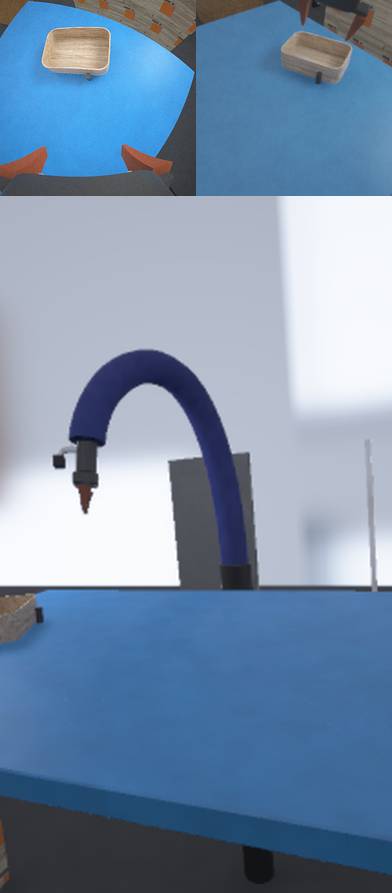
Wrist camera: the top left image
Query: how far do I still have to push forward to be even with the bin at pixel (77, 50)
(in millimeters) Roughly is fine. Leave out the unit.
Result: 241
Query: Horizontal alignment with the cap at pixel (88, 76) requires moving which way, left or right?
Result: right
Query: Calculate the gripper-frame translation, excluding approach, that aligns the gripper with the bin at pixel (77, 50). (in millimeters) Roughly is fine.
Result: left: 15 / up: 164
